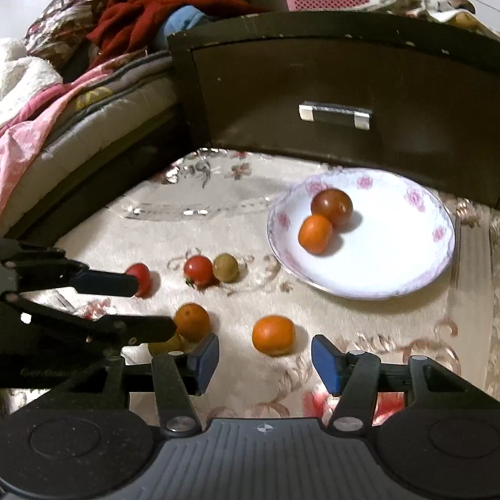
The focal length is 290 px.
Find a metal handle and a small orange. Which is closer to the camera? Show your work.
Metal handle: pixel (335, 114), depth ≈ 29.3 cm
Small orange: pixel (315, 235), depth ≈ 25.0 cm
Depths: 25.0 < 29.3
Closer: small orange
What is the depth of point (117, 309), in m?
0.27
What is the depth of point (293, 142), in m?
0.37
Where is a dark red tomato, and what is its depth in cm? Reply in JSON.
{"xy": [333, 208], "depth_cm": 26.4}
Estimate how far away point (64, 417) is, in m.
0.05
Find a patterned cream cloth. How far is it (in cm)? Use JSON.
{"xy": [400, 346], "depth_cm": 20.0}
